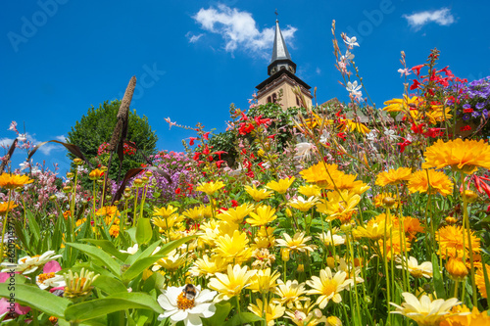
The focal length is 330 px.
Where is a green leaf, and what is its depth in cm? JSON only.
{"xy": [111, 305], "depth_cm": 37.4}
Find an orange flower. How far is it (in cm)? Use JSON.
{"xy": [393, 176], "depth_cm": 44.0}
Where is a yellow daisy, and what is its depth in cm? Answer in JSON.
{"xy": [230, 282], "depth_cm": 40.3}
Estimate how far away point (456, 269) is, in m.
0.38
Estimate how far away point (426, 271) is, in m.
0.42
